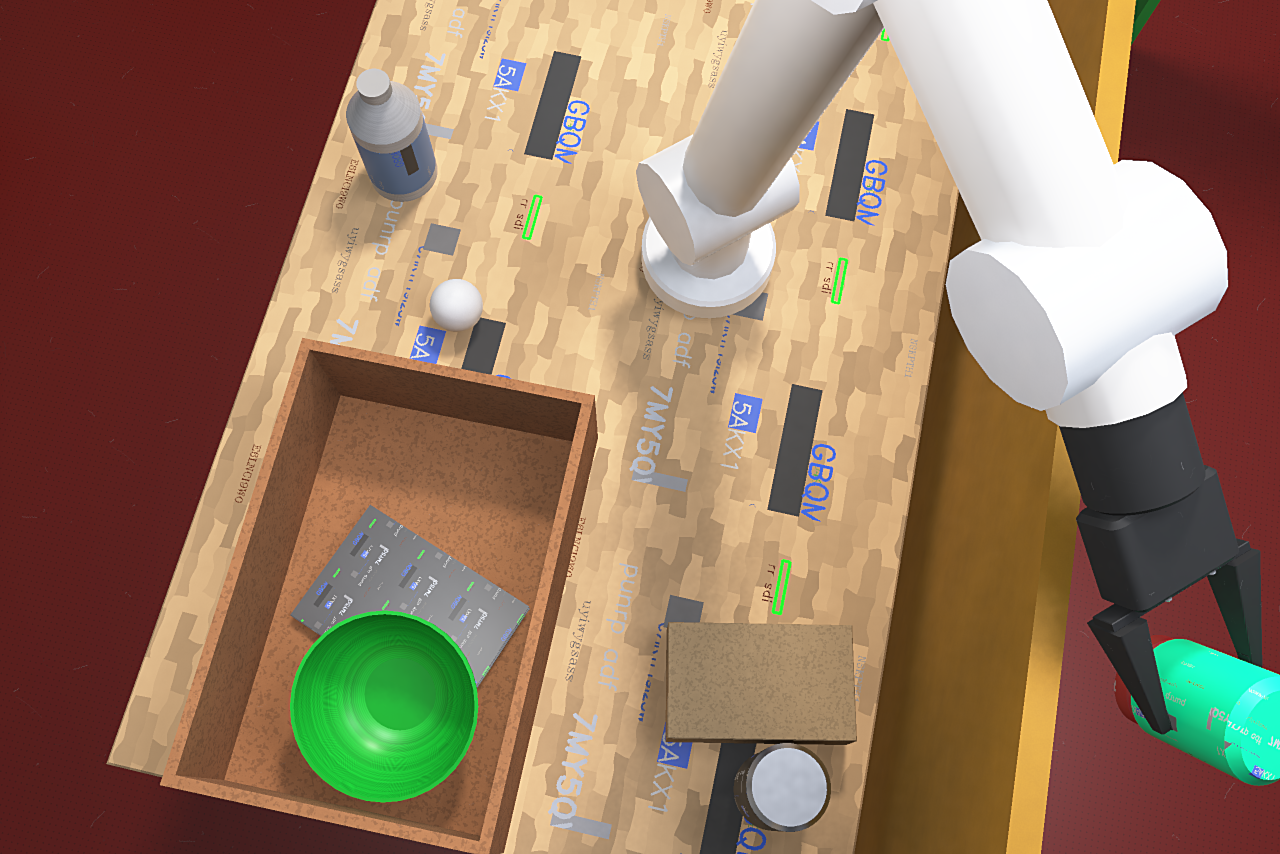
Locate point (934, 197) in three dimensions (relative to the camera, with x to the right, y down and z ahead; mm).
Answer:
(302, -235, 1216)

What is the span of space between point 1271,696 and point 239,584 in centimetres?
74.9

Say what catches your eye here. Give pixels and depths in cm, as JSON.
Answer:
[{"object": "jar", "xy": [1215, 709], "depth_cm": 68.9}, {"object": "can", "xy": [782, 788], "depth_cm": 91.6}]

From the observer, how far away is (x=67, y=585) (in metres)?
1.719

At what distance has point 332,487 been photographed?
3.643 feet

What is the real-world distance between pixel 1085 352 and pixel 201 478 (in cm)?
146.0

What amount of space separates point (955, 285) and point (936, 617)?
42.1 cm

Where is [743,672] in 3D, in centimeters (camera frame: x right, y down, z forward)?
(8.8, 20.9, 100.9)

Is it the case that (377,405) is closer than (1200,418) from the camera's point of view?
Yes

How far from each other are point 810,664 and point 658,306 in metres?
0.382

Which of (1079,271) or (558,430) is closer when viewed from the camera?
(1079,271)

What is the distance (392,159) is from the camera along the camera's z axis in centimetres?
113.2

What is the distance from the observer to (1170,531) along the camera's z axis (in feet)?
2.237

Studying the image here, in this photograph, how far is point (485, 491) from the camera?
1.111m

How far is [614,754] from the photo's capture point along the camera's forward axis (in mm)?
1040

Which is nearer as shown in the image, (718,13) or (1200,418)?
(718,13)

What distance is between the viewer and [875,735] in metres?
1.170

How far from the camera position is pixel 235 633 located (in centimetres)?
98.5
